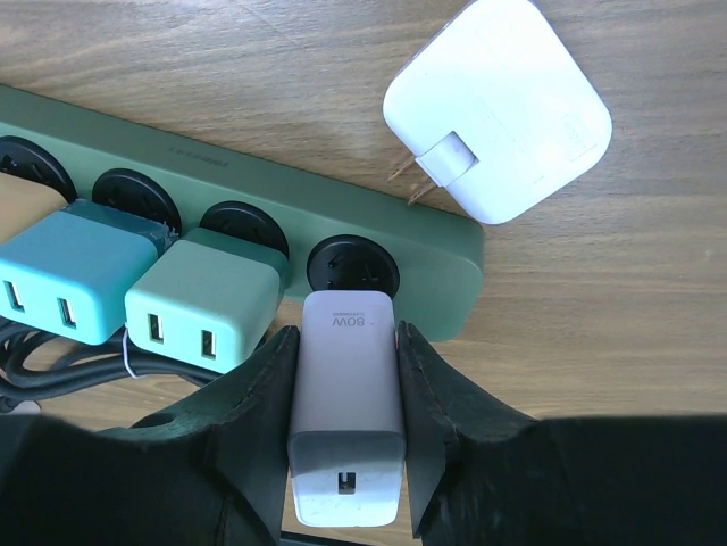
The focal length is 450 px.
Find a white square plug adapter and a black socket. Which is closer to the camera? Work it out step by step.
White square plug adapter: at (495, 110), depth: about 14.2 cm
Black socket: at (344, 262), depth: about 17.1 cm
Compare the depths: 14.2 < 17.1
Closer: white square plug adapter
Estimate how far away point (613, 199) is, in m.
0.169
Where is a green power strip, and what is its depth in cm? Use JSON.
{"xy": [435, 247], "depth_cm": 16.4}
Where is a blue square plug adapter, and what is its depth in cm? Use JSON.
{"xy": [69, 267], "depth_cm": 13.9}
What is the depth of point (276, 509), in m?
0.102
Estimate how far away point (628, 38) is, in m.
0.138
